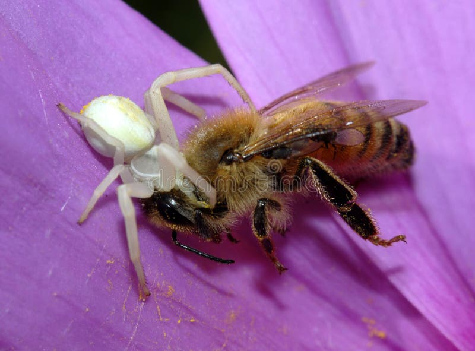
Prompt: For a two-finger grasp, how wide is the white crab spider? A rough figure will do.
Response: 8 millimetres

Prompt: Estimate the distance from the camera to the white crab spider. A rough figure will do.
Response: 49 millimetres

